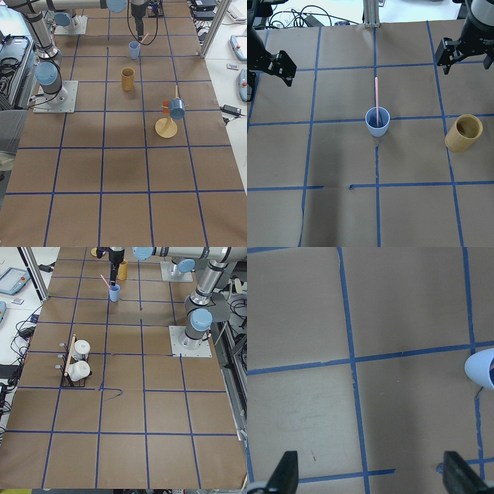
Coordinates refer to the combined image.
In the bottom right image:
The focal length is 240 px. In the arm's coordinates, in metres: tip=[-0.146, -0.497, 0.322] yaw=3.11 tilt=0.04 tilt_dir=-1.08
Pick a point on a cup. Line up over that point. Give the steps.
Cup: at (493, 371)
Going straight down, the gripper lands at: (360, 388)
Offset right in the picture: about 0.264 m
Offset up in the picture: about 0.034 m
Picture right, in the arm's axes = (cos(yaw), sin(yaw)) = (cos(3.11), sin(3.11)) = (-1.000, 0.032)
Picture up, in the arm's axes = (-sin(yaw), cos(yaw)) = (-0.032, -1.000)
Move = offset right * picture right + offset up * picture up = 0.264 * (-1.000, 0.032) + 0.034 * (-0.032, -1.000) = (-0.265, -0.026) m
Target = tip + move = (-0.146, -0.497) + (-0.265, -0.026) = (-0.411, -0.523) m
Length of the move = sqrt((-0.265)^2 + (-0.026)^2) = 0.266 m
Lined up before the move (within 0.02 m)? 0.266 >= 0.02, so no
